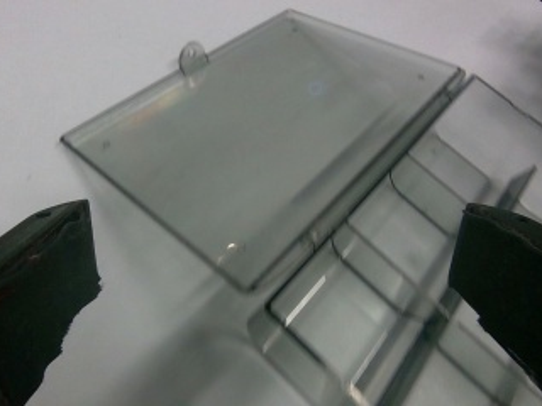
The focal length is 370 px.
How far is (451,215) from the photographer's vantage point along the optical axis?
219 mm

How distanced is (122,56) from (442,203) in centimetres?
20.6

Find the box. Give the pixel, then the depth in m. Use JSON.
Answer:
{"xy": [388, 279], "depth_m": 0.189}

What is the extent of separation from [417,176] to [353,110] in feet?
0.187

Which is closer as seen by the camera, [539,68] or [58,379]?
[58,379]

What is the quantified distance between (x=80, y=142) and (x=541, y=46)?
378mm

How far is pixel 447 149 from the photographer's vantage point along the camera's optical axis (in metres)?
0.245

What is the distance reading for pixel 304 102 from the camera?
23.1cm

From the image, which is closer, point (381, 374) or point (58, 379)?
point (58, 379)

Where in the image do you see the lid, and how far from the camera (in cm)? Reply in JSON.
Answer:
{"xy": [261, 144], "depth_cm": 20.8}

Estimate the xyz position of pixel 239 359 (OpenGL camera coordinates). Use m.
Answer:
(-0.013, -0.066, -0.154)

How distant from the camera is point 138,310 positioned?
0.151 meters

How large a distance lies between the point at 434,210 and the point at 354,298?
0.077m

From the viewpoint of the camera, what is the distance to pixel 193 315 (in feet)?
0.514

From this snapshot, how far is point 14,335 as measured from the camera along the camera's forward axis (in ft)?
0.190

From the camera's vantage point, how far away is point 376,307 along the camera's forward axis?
0.181 m

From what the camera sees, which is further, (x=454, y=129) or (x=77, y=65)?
(x=454, y=129)

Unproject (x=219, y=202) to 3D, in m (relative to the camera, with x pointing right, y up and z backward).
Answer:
(-0.026, 0.000, -0.184)

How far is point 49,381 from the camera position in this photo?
0.132 meters
